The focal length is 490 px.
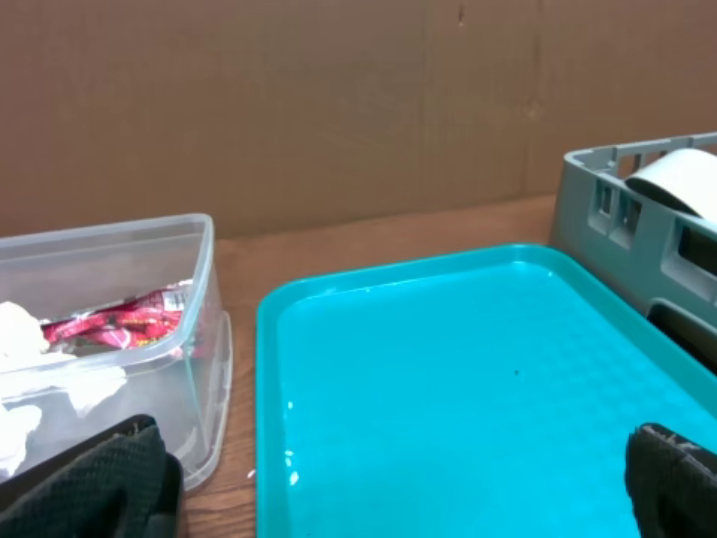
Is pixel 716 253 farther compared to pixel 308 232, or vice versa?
pixel 308 232

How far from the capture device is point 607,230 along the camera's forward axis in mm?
425

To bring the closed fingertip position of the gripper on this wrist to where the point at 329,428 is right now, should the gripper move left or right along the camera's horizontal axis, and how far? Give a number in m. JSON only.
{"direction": "left", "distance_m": 0.026}

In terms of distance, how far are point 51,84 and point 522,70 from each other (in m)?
0.522

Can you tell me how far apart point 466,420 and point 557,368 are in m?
0.088

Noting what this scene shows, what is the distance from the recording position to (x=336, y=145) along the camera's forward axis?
590 mm

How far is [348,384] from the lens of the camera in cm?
36.3

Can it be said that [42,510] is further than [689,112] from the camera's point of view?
No

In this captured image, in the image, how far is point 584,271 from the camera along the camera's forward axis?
1.452 feet

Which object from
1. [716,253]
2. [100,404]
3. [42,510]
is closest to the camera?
[42,510]

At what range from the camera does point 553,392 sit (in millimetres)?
332

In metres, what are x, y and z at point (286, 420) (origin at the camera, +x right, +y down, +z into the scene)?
(-0.049, 0.104, 0.337)

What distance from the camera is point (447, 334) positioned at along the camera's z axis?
15.90 inches

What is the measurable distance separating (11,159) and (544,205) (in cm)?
63.3

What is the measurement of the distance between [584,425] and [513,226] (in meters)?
0.321

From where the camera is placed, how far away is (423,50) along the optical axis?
0.550m

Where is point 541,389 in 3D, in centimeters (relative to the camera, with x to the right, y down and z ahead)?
(13.1, 8.6, 33.6)

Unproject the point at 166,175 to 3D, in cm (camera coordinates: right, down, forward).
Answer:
(-22.3, -10.9, 58.7)

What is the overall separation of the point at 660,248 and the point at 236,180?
1.506ft

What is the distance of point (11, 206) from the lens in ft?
1.926

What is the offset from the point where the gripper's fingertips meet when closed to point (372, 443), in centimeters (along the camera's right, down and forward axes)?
(0.3, 7.8, 21.7)

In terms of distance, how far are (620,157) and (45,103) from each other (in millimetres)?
613

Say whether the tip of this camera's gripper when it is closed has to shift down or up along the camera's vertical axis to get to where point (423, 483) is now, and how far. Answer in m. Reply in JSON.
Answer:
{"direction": "down", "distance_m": 0.092}

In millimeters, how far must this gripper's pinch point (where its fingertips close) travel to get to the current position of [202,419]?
226

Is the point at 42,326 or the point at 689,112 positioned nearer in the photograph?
the point at 42,326

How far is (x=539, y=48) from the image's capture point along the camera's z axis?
0.564m

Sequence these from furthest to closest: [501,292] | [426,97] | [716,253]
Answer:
[426,97] > [501,292] > [716,253]
